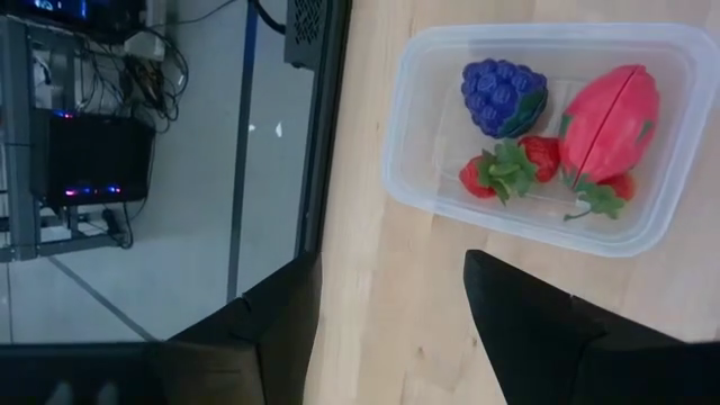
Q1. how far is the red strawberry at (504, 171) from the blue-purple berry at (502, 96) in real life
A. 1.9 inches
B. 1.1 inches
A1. A

